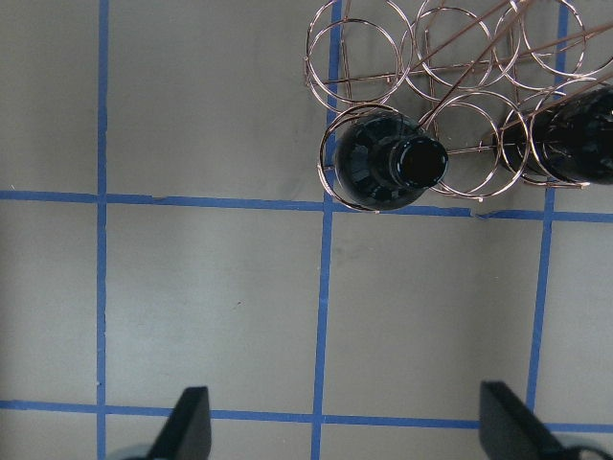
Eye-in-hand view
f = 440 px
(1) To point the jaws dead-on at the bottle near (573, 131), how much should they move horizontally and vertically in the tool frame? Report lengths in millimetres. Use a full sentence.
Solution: Aligning the claw with the bottle near (573, 131) in the gripper frame takes 181 mm to the right and 115 mm up.
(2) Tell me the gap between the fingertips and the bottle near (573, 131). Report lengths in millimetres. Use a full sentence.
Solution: From the fingertips, the distance to the bottle near (573, 131) comes to 276 mm.
